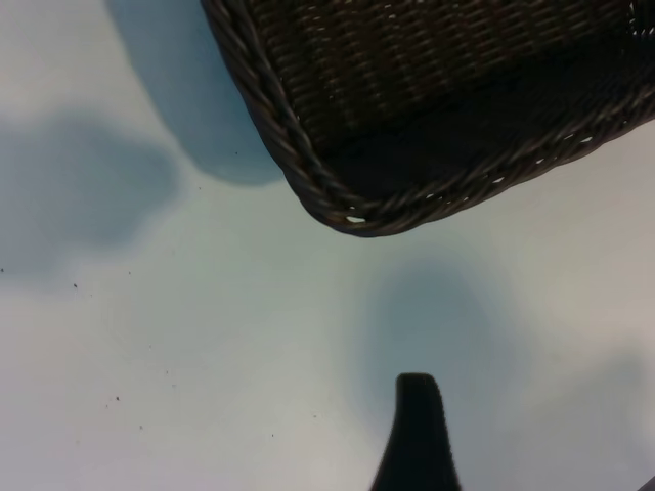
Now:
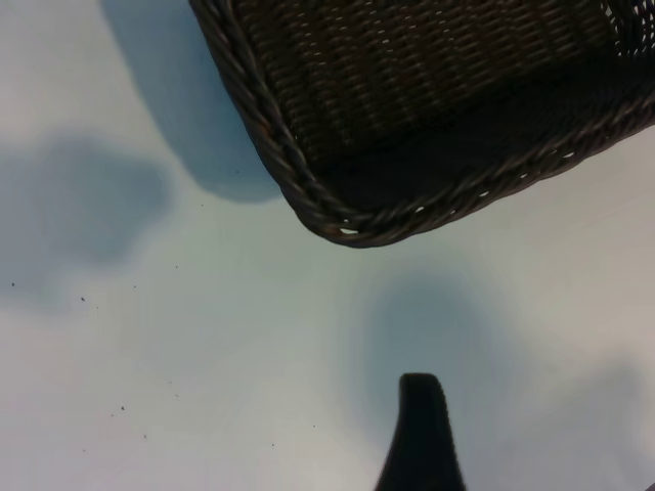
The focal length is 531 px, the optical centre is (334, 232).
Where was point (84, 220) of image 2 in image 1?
[76, 204]
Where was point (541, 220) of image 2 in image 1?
[549, 205]
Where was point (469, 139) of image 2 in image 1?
[479, 122]
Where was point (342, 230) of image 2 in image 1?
[348, 218]
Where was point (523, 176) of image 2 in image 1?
[539, 162]
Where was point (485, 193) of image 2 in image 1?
[500, 180]
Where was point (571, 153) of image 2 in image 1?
[589, 138]
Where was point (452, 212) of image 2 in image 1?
[465, 199]
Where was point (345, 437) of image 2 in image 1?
[347, 426]
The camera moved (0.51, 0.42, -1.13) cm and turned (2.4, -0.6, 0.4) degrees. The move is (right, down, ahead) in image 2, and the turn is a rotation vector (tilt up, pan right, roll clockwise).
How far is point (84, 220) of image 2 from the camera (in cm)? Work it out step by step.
Same point in image 1: (76, 204)
Lens distortion: small
Corrected for the turn = (76, 204) rotated by (-2.4, 0.6, -0.4) degrees = (83, 228)
Disparity in y = 228 - 220 = 8 px, too small to triangulate
Depth by eye ≈ 28.7 cm
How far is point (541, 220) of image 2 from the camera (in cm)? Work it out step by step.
Same point in image 1: (549, 205)
Lens distortion: small
Corrected for the turn = (549, 205) rotated by (-2.4, 0.6, -0.4) degrees = (555, 226)
Disparity in x = 555 - 541 = 14 px
Pixels from centre = 555 - 334 = 221 px
Depth = (focal length · move right - pixels from centre · move ahead) / disparity = (531 · 0.51 - 221 · (-1.13)) / 14 = (270.81 - (-249.73)) / 14 = 520.54 / 14 = 37.2 cm
